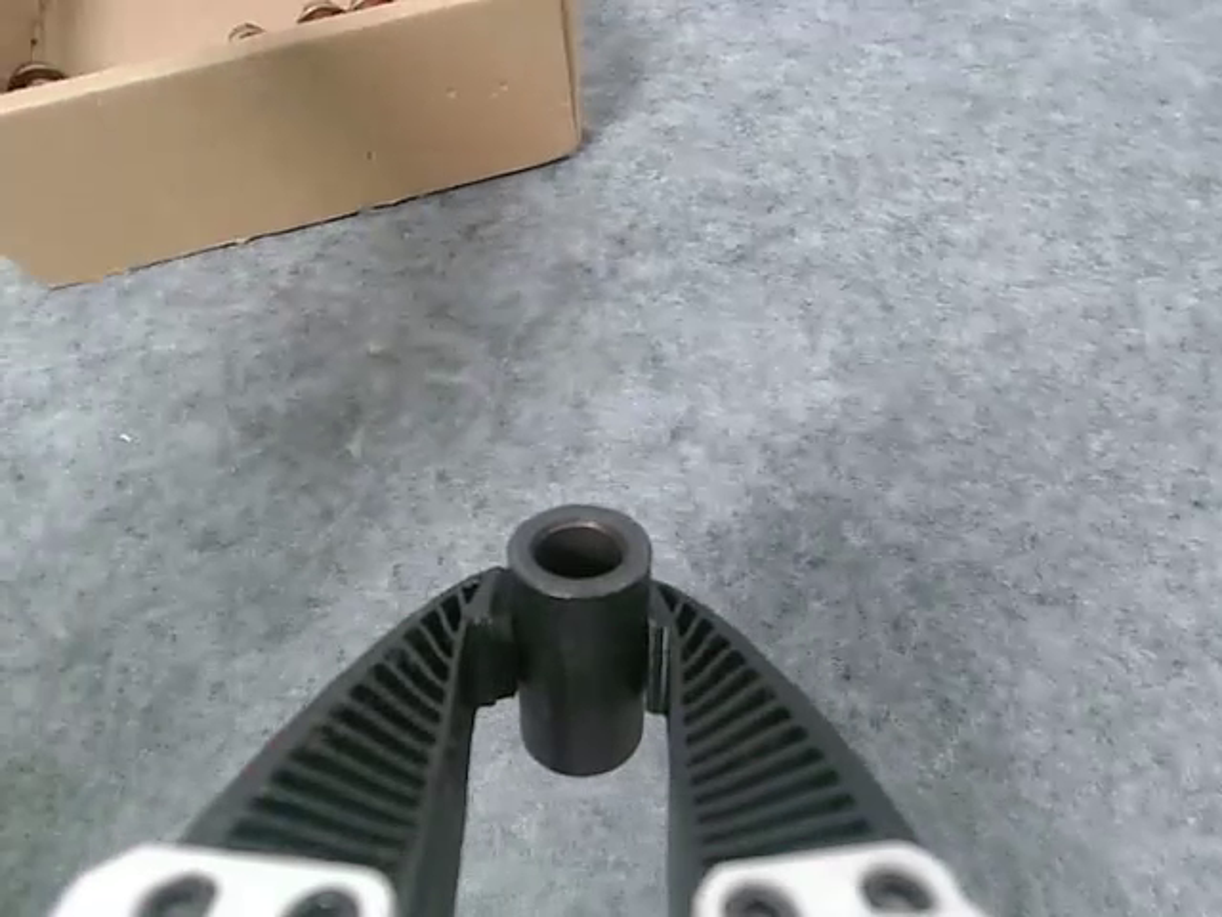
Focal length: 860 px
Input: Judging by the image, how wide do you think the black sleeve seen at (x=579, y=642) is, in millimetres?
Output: 19 mm
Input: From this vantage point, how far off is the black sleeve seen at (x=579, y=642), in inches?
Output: 4.5 in
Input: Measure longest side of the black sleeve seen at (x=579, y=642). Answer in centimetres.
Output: 4.1 cm
